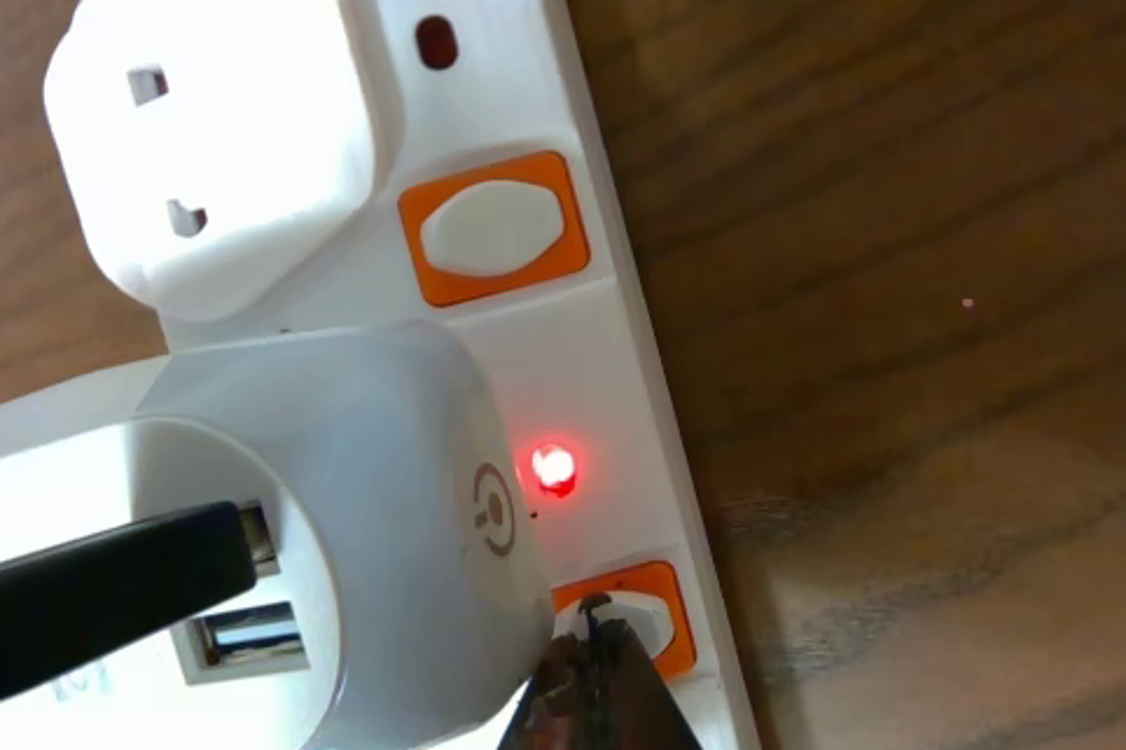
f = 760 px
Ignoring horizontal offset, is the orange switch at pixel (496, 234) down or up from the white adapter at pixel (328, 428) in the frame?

up

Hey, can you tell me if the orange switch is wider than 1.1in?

No.

